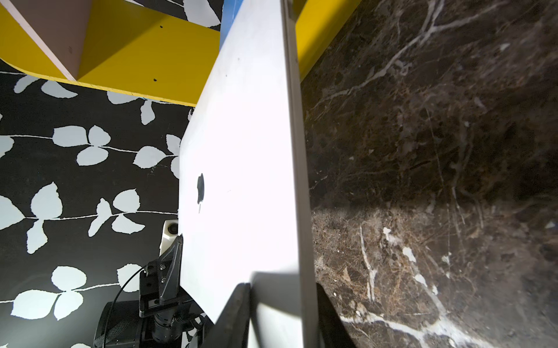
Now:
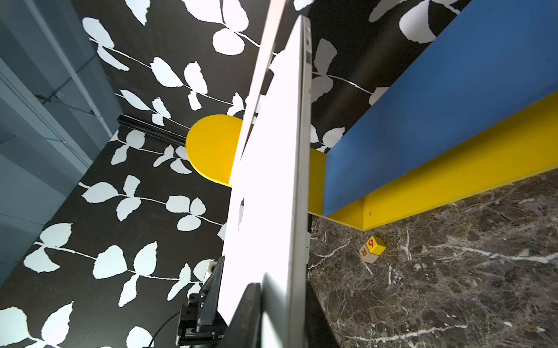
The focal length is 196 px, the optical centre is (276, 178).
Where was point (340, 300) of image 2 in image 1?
hidden
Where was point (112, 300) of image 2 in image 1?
[18, 250]
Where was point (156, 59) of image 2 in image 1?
out of view
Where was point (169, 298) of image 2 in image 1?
[91, 234]
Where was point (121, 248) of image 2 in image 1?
[8, 197]
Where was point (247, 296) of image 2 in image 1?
on the gripper
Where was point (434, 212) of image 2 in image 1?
[315, 68]
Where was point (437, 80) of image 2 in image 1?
out of view
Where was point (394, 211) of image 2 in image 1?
hidden
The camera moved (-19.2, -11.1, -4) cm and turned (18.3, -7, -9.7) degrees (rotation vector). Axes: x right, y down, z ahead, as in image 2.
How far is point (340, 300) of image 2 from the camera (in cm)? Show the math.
In image 1: hidden, so can't triangulate
Depth ≈ 58.0 cm
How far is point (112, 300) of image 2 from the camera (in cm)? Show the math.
In image 1: (18, 250)
Lens distortion: small, but non-square pixels can throw off triangulation
Depth ≈ 62.2 cm
